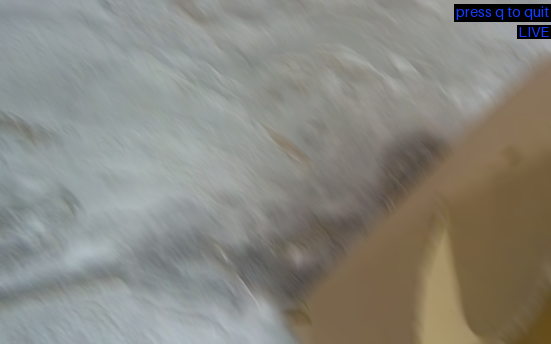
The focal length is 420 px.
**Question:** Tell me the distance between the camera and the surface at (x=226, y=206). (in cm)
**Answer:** 35.8cm

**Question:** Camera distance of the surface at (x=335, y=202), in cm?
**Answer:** 39.1cm

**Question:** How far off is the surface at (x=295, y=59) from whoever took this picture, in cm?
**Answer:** 43.8cm

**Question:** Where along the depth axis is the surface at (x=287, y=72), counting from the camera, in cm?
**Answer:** 43.0cm

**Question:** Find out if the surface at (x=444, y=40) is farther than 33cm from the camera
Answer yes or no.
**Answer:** yes

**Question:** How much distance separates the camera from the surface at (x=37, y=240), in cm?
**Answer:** 30.8cm

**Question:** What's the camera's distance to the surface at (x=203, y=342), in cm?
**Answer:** 31.5cm

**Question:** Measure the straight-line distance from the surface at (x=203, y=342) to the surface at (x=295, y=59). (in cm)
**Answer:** 26.7cm

